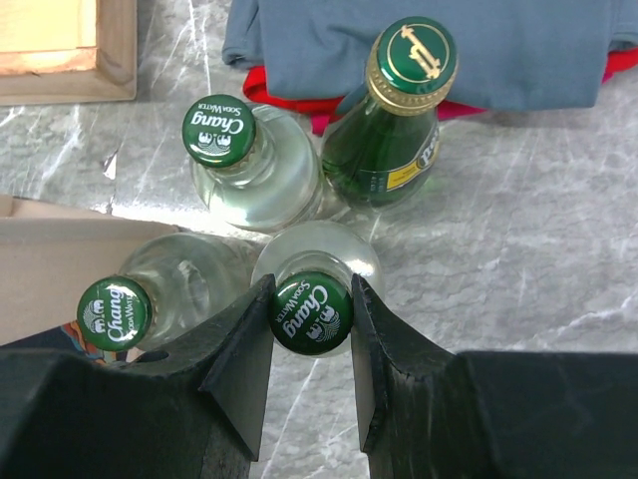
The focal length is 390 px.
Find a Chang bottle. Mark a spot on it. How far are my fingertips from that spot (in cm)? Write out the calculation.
Where the fingertips would meet: pixel (312, 286), depth ≈ 14.9 cm
Chang bottle: pixel (255, 167), depth ≈ 15.5 cm
Ahead = object depth − fingertip depth = 15.5 − 14.9 = 0.6 cm
Right of the fingertips ≈ -2.3 cm
Down from the fingertips ≈ -4.6 cm
Distance = √(ahead² + right² + down²) = √(0.6² + (-2.3)² + (-4.6)²) = 5.2 cm
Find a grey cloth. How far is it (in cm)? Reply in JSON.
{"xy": [530, 54], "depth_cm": 25.7}
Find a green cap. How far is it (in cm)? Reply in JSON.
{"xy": [311, 306], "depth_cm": 11.0}
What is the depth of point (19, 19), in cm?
31.1
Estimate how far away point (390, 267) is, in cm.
30.3
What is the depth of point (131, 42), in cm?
30.1
